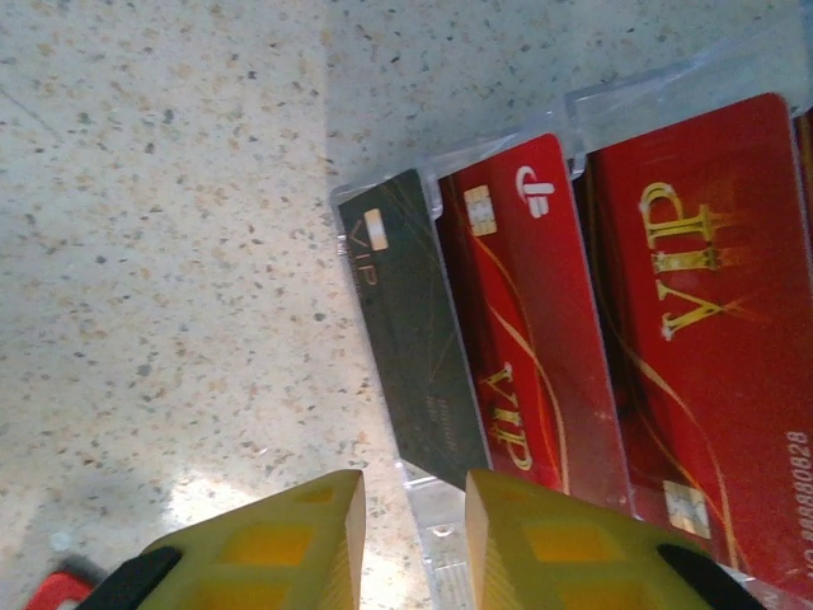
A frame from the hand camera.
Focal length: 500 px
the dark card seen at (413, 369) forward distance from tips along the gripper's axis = 51 millimeters
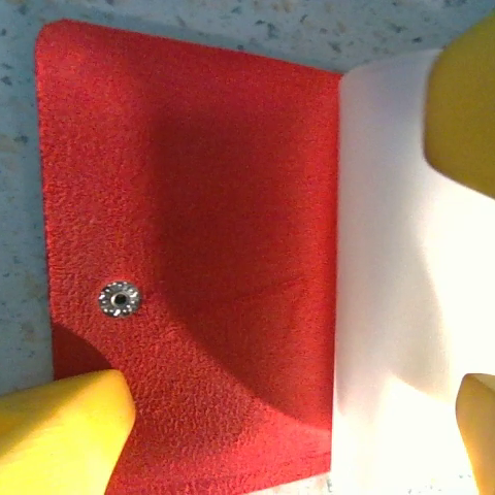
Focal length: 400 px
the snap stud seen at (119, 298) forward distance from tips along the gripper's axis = 7 millimeters
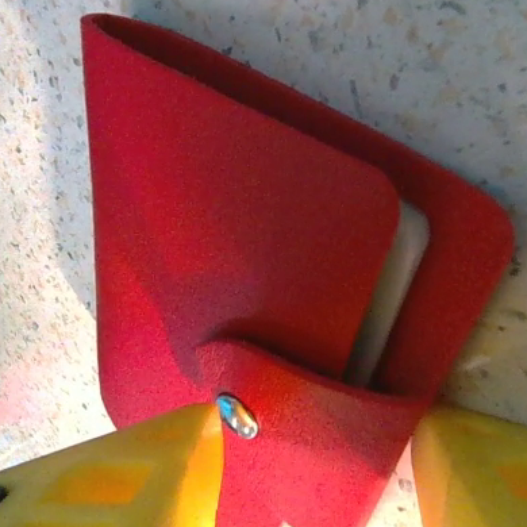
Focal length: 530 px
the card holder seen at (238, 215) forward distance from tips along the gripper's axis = 9 millimeters
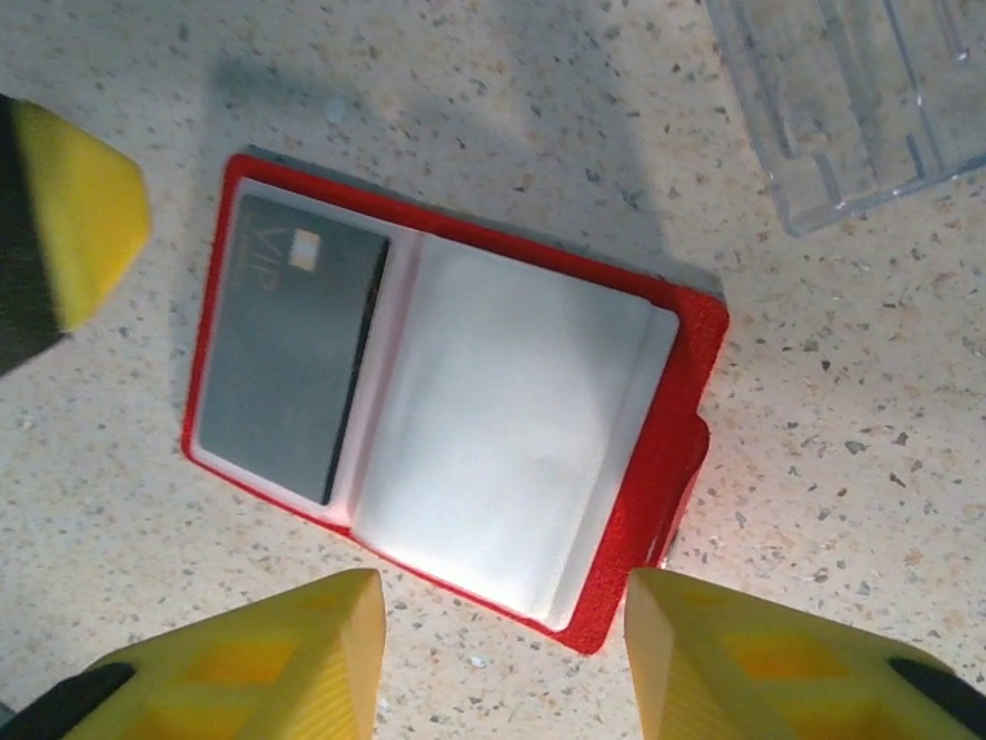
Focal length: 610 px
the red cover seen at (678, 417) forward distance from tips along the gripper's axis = 66 millimeters
